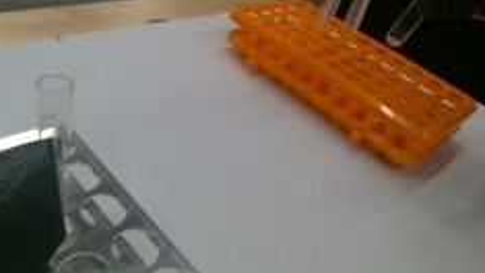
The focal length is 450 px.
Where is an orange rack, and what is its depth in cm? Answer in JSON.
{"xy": [399, 108], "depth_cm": 39.0}
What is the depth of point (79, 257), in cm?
17.3
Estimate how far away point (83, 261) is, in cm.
17.2
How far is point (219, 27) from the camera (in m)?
0.541
